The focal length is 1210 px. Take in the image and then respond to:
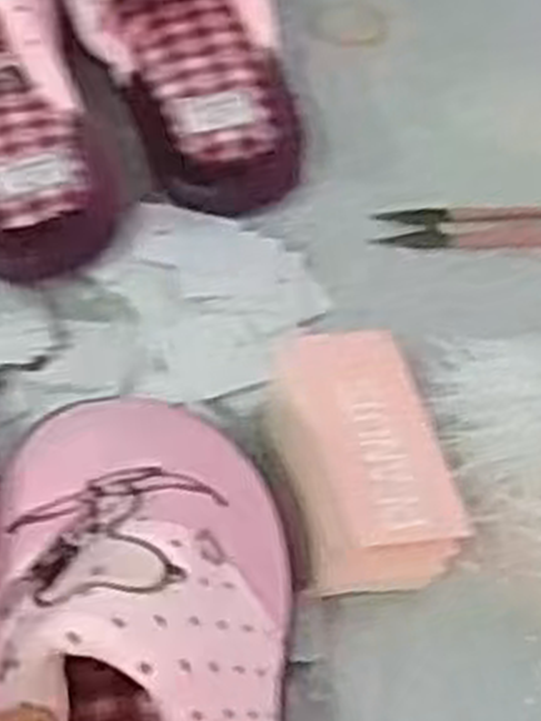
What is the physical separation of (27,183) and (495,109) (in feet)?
0.756

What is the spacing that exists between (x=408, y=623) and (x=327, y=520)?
0.156ft

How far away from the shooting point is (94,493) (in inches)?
15.31

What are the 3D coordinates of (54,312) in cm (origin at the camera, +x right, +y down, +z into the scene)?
(-9.2, -2.0, 51.6)

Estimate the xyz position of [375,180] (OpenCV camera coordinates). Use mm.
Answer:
(48, -82, 571)

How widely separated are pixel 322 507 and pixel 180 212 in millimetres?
171

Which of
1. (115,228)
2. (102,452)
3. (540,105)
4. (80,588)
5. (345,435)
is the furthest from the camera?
(540,105)

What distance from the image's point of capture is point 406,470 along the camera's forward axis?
44.2 cm

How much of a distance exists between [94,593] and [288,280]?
0.223m

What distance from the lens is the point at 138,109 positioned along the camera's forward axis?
0.573 meters

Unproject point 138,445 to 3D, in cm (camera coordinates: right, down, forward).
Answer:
(-4.5, 2.9, 40.9)

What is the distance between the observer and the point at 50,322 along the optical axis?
20.15 inches

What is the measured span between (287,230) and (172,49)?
115 mm

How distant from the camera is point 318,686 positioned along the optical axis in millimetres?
411

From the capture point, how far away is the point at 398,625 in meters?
0.428

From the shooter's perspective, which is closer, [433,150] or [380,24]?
[433,150]

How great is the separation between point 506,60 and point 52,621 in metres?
0.408

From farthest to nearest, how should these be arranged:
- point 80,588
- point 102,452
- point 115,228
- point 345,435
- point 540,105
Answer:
point 540,105, point 115,228, point 345,435, point 102,452, point 80,588

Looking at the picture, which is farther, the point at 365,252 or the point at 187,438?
the point at 365,252

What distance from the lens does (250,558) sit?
0.386 metres

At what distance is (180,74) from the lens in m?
0.586

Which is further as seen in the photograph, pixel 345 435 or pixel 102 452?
pixel 345 435

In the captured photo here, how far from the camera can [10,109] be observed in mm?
568
